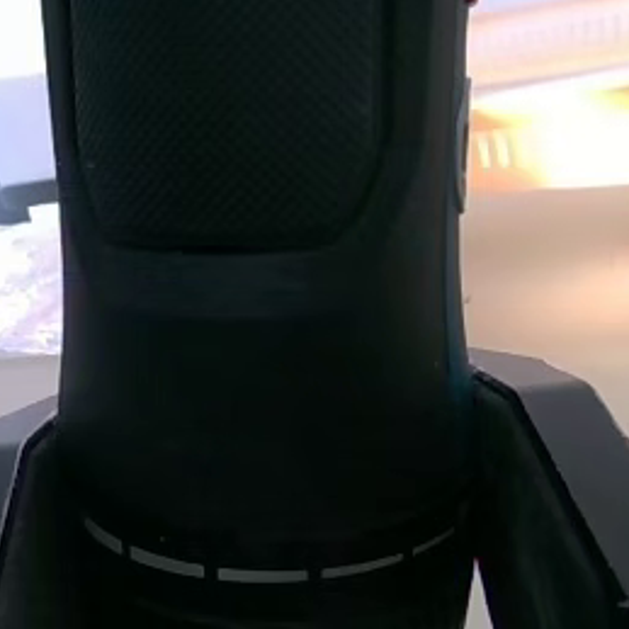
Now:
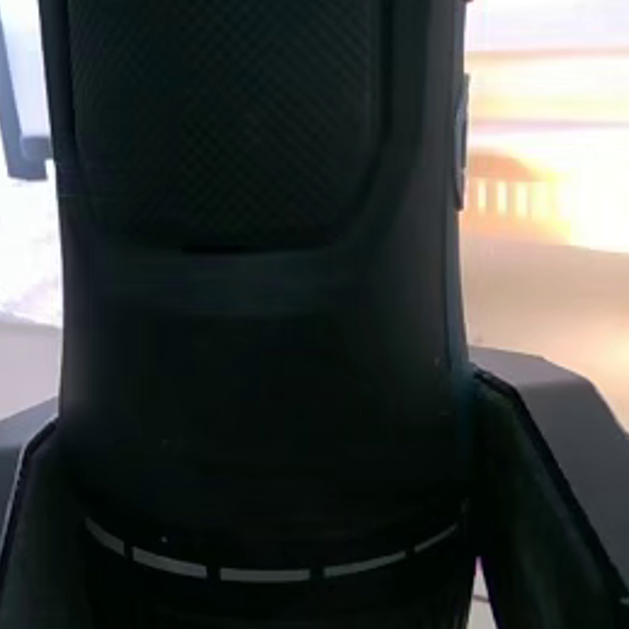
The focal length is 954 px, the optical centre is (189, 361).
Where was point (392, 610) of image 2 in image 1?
on the gripper
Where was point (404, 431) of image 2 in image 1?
on the gripper
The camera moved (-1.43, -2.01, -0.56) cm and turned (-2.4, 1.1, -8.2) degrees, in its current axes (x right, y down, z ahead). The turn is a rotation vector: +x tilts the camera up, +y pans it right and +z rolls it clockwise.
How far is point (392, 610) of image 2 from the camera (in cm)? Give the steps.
In image 1: it moves with the camera, so can't triangulate
Depth by eye ≈ 8.1 cm
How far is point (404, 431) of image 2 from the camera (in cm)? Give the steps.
In image 1: it moves with the camera, so can't triangulate
Depth by eye ≈ 7.6 cm
